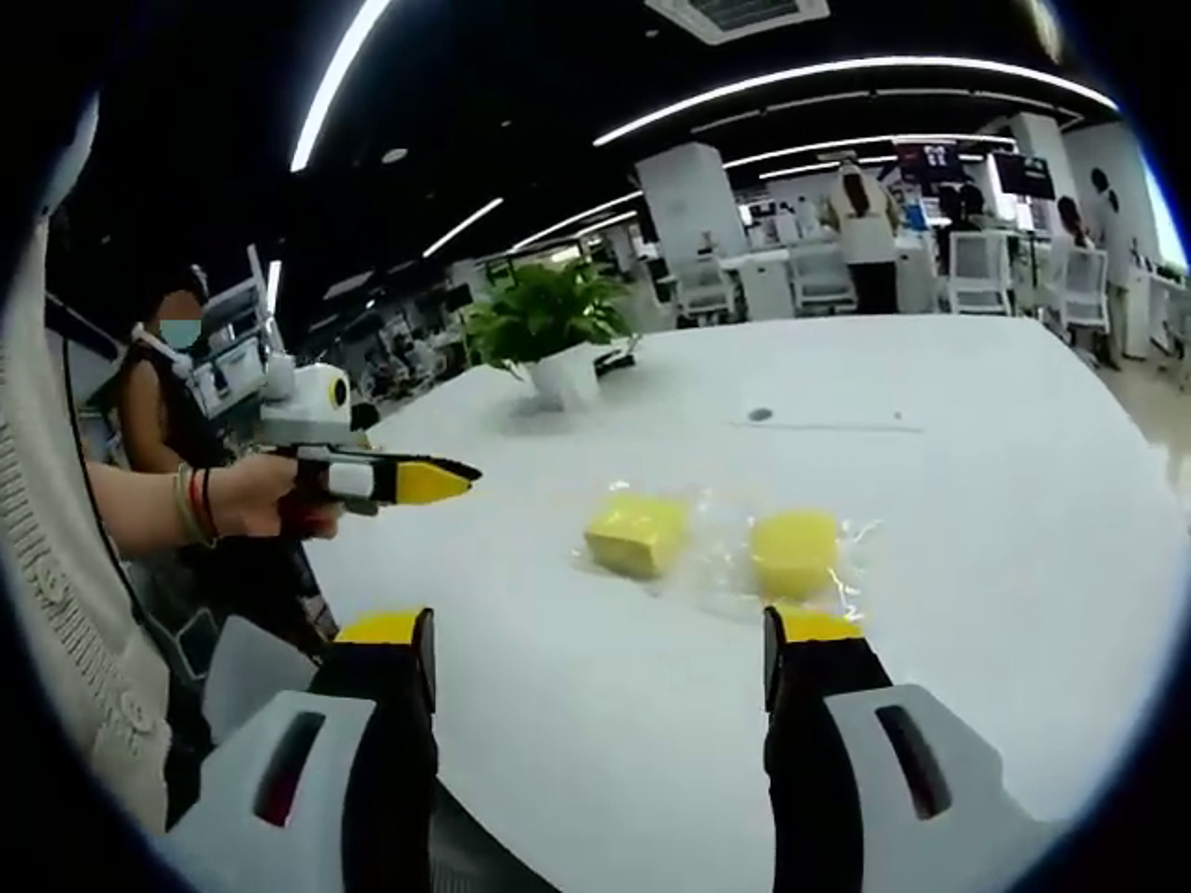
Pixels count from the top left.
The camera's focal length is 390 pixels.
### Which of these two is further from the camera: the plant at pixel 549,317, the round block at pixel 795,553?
The plant

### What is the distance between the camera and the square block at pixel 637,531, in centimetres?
Around 36.3 centimetres

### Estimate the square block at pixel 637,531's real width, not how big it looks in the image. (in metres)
Around 0.098 metres

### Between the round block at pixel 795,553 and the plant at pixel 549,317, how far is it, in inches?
Around 24.7 inches

